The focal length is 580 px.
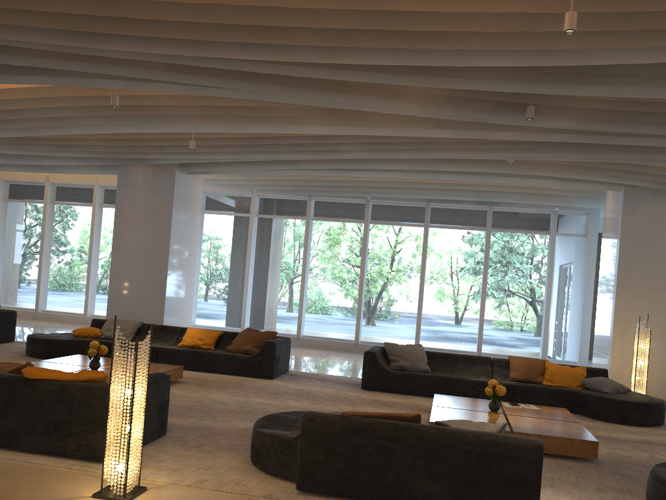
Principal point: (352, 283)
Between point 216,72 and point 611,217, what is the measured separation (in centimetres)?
777

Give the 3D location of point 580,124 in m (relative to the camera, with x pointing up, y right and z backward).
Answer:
(1.79, 2.57, -6.51)

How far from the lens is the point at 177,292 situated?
11.9 meters

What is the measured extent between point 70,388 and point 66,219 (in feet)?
38.8

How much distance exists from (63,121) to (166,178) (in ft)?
9.16

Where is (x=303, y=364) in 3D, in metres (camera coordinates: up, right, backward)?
(-1.49, -0.90, -10.52)

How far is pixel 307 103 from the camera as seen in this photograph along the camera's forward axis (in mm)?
6491

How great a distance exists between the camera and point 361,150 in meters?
8.87

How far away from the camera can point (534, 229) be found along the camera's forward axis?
42.0ft

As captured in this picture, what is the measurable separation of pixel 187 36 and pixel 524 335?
390 inches

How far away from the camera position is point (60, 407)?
14.5 ft

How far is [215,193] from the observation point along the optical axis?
14012 millimetres

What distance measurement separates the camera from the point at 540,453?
150 inches

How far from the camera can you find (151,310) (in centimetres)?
1146

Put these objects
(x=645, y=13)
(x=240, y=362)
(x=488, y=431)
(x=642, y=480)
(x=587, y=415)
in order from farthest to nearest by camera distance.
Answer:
(x=240, y=362)
(x=587, y=415)
(x=642, y=480)
(x=645, y=13)
(x=488, y=431)

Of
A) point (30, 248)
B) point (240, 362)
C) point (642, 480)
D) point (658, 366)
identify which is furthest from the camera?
point (30, 248)

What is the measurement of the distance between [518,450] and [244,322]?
34.5ft

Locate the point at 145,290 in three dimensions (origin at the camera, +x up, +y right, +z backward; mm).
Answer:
(-146, -4133, -11481)

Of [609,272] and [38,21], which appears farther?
[609,272]

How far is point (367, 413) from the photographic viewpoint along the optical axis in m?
4.15

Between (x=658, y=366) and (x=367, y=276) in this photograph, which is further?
(x=367, y=276)

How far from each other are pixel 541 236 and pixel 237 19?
9471 millimetres
